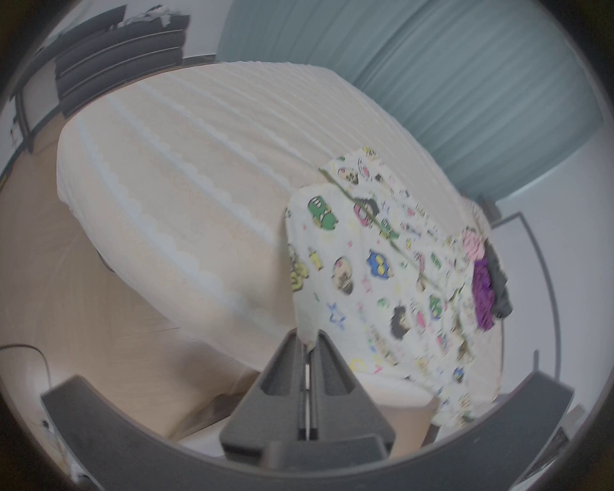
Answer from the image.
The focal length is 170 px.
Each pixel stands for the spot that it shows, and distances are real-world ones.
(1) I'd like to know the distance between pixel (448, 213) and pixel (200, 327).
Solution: about 87.8 cm
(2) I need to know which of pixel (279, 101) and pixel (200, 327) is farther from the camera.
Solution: pixel (279, 101)
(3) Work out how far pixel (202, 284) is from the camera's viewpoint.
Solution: about 13.1 cm
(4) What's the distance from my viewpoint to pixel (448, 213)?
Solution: about 58.2 cm
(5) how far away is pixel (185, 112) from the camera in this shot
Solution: about 18.6 cm
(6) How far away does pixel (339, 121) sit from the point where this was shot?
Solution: about 40.2 cm
